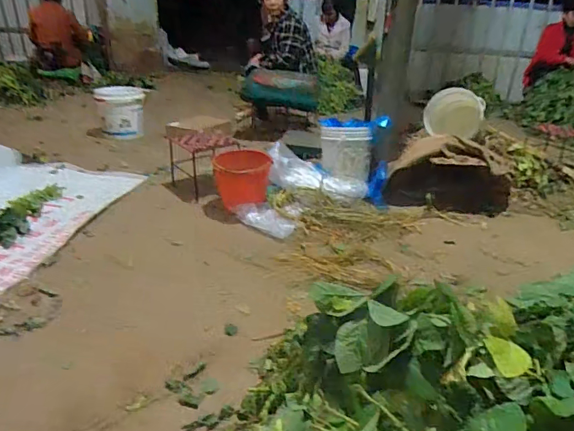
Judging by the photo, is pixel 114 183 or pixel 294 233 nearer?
pixel 294 233

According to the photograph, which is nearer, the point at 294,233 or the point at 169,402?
the point at 169,402

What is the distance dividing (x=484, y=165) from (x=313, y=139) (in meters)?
0.840

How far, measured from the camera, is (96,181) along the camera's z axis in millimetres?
2006

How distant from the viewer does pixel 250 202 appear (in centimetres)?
172.5

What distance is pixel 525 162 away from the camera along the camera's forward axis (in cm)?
194.2

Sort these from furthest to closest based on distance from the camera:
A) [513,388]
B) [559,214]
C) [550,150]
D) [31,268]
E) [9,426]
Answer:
1. [550,150]
2. [559,214]
3. [31,268]
4. [9,426]
5. [513,388]

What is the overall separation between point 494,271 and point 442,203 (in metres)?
0.424

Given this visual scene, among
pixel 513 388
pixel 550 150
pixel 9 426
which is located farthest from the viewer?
pixel 550 150

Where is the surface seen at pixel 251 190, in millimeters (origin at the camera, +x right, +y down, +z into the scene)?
(-140, -97, 1723)

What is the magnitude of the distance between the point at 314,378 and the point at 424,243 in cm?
93.0

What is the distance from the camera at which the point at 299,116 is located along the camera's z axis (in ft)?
8.853

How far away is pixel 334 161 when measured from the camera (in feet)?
6.495

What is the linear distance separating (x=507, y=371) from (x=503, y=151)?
5.299 feet

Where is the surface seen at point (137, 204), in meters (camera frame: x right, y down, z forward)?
(-0.585, -0.042, 1.710)

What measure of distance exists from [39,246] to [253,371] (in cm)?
92.6

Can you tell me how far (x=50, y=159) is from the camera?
2.187 m

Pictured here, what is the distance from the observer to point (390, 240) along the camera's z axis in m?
1.577

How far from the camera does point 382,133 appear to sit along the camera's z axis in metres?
2.048

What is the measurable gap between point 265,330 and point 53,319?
571 mm

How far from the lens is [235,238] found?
157.1cm

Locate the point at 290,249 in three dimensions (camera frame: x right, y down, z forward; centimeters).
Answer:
(1.1, 12.0, 151.7)
